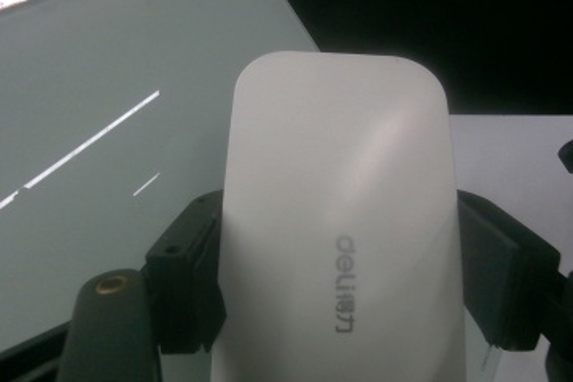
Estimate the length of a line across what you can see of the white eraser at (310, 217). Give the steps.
True size ≈ 5.9 cm
Edges: (223, 217), (456, 217)
Size in pixels = 456 − 223 = 233 px
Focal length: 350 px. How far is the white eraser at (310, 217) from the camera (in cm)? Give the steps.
Distance from the camera = focal length × true size ÷ size in pixels = 350 × 5.9 ÷ 233 = 8.9 cm
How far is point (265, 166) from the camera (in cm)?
8.7
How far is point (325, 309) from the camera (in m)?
0.080
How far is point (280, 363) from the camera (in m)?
0.080
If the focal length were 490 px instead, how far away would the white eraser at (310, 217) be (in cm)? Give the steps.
Distance from the camera = focal length × true size ÷ size in pixels = 490 × 5.9 ÷ 233 = 12.4 cm
